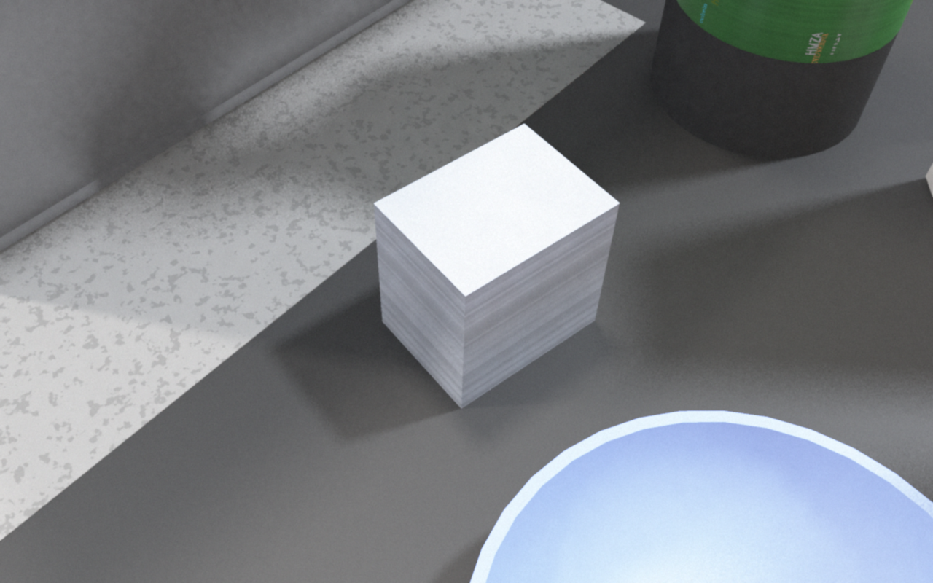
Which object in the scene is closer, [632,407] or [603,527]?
[603,527]

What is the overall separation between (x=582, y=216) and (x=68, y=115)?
0.141m

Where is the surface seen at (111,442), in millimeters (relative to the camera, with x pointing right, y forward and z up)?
(-93, 253, -40)

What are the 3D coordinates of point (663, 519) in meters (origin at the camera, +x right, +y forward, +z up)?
(0.047, 0.232, -0.055)

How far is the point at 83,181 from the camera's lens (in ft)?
0.975

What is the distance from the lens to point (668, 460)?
23.0cm

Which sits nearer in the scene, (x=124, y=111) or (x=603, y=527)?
(x=603, y=527)

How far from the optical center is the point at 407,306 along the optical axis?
258mm

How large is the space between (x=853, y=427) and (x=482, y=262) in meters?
0.114

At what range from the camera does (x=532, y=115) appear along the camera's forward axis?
1.109ft

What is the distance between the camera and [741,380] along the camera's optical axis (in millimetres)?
271

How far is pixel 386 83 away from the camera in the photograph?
0.346m

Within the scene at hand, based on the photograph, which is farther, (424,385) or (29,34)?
(424,385)

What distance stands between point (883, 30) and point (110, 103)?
0.230m

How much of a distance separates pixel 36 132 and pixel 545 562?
0.171 metres

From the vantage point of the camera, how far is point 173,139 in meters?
0.319

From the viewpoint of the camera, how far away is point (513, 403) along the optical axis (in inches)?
10.39
